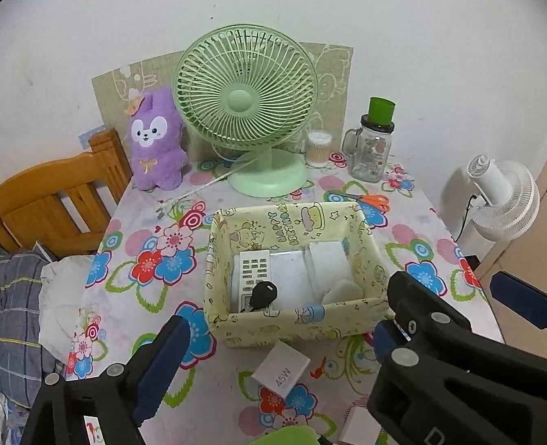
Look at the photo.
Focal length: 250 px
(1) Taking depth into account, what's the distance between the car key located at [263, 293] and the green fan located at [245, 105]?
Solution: 10.0 in.
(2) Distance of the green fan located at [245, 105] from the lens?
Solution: 12.8 in.
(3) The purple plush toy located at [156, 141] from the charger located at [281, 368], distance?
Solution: 18.6 in.
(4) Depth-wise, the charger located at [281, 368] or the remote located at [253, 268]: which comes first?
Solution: The charger.
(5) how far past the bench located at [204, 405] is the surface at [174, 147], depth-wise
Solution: 10.3 in.
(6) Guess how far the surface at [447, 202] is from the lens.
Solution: 31.9 in.
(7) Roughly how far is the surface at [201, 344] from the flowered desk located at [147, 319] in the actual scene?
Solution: 3.8 in.
